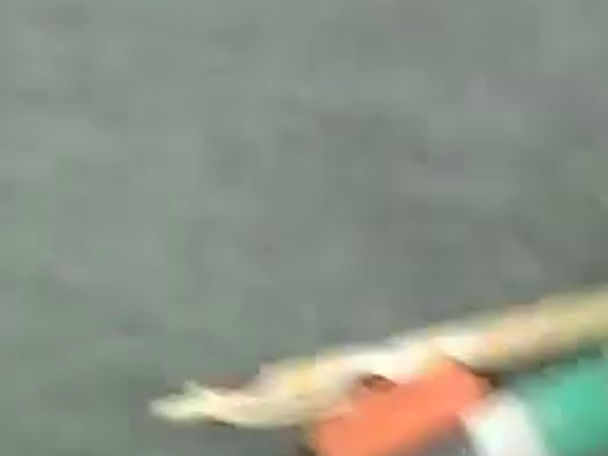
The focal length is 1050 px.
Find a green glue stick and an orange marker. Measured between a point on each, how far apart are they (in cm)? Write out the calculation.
Green glue stick: pixel (564, 419), depth: about 23.9 cm
Orange marker: pixel (387, 422), depth: about 25.8 cm
Offset in the image plane: about 3.7 cm
Depth offset = 25.8 - 23.9 = 1.9 cm
Total distance = sqrt(offset in the image plane^2 + depth offset^2) = sqrt(3.7^2 + 1.9^2) = 4.2 cm
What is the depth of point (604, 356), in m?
0.248
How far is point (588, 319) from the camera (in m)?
0.252
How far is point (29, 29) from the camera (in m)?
0.341
